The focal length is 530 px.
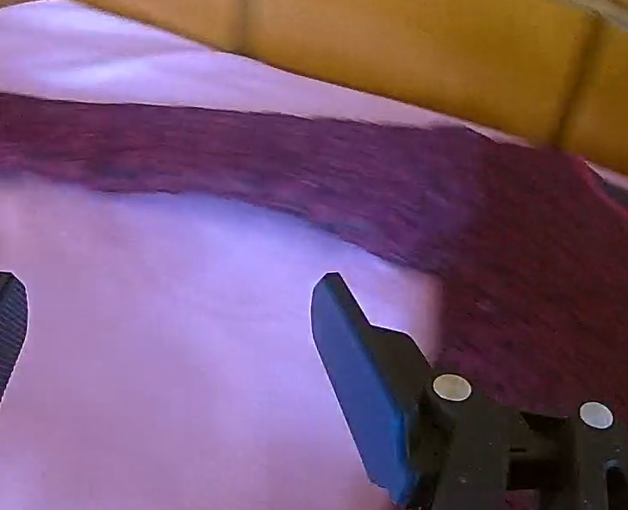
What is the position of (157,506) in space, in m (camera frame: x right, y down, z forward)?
(-0.059, 0.111, 0.206)

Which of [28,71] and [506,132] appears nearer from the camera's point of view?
[28,71]

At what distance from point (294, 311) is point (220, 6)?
1.316 ft

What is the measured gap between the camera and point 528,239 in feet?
1.11

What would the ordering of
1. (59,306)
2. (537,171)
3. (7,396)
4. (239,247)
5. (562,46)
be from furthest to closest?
1. (562,46)
2. (537,171)
3. (239,247)
4. (59,306)
5. (7,396)

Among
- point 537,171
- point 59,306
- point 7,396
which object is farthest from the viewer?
point 537,171

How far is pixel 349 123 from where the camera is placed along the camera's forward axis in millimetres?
411

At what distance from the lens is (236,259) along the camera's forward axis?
316 millimetres

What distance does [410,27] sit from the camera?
51.4cm

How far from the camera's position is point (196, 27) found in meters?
0.57

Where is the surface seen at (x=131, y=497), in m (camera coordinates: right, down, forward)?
(-0.070, 0.108, 0.205)

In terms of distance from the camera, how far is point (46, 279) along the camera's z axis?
27.3cm

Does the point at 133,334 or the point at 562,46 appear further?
the point at 562,46

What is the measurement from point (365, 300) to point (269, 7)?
37.2 cm

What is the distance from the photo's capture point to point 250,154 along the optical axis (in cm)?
35.6

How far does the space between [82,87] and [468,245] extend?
1.140ft

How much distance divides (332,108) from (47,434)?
36.8 cm

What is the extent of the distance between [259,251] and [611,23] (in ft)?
1.44

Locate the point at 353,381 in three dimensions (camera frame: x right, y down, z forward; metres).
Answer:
(0.008, 0.024, 0.100)

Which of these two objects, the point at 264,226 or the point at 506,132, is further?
the point at 506,132

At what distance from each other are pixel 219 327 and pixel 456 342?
4.96 inches

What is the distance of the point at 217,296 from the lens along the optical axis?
294 mm

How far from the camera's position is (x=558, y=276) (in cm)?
32.0
